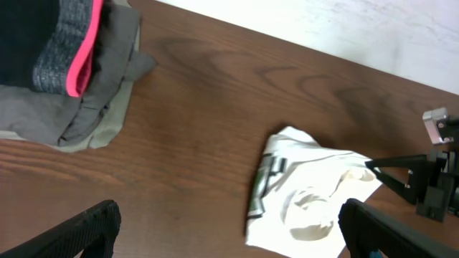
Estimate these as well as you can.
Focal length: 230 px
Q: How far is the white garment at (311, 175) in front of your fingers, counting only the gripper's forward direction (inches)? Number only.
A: 8.9
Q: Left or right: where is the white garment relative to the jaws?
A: right
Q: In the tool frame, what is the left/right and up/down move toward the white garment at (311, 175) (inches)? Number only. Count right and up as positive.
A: 5.0, -6.1
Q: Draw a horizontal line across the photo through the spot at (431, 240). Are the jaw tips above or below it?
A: above
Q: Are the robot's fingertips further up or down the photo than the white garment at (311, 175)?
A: down
